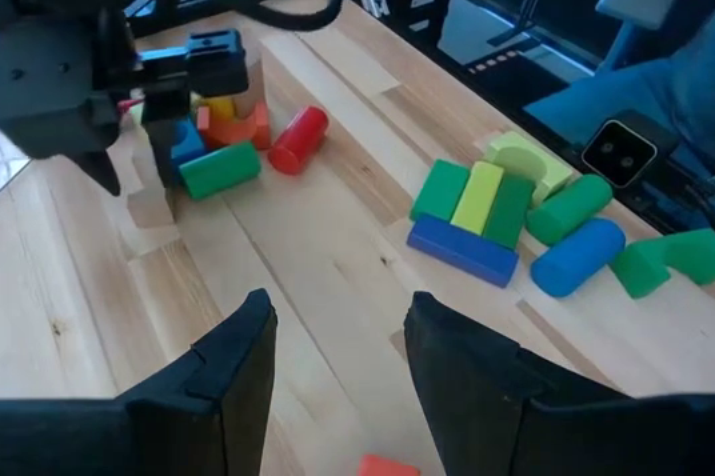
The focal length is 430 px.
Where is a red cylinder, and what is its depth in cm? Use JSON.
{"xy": [296, 144], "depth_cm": 35.6}
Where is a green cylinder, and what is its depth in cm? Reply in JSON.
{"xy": [554, 220], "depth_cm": 30.8}
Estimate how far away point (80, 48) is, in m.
0.199
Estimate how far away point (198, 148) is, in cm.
34.8
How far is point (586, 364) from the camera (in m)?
0.271
